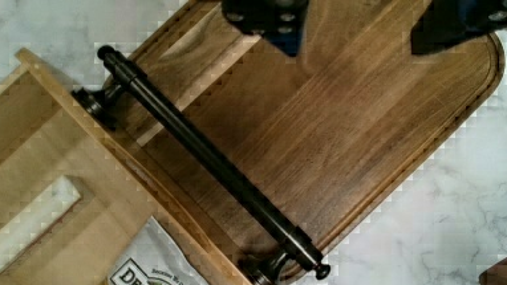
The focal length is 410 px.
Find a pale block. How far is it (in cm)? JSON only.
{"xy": [32, 219], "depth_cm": 39.4}
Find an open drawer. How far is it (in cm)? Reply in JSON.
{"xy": [85, 229], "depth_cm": 43.0}
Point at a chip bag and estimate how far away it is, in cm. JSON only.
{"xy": [161, 284], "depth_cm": 39.5}
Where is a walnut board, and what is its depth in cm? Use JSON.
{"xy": [340, 125], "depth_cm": 45.3}
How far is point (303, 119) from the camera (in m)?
0.455
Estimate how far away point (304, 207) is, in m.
0.442
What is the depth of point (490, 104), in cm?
45.3
